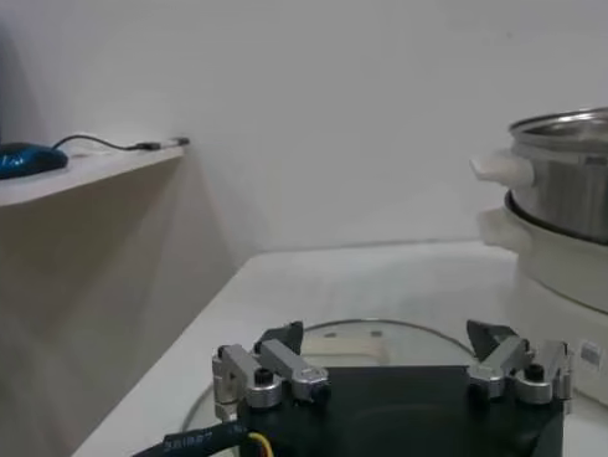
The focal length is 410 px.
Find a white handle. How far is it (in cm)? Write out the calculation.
Pixel: (500, 167)
Edge pixels: (473, 169), (532, 169)
Apparent span = 532 - 473 = 59 px
Physical span ≈ 4.9 cm
Depth = focal length · physical span / apparent span = 410 · 4.9 / 59 = 34.1 cm
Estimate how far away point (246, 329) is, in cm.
50.4
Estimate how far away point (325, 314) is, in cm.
52.1
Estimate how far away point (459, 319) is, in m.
0.477
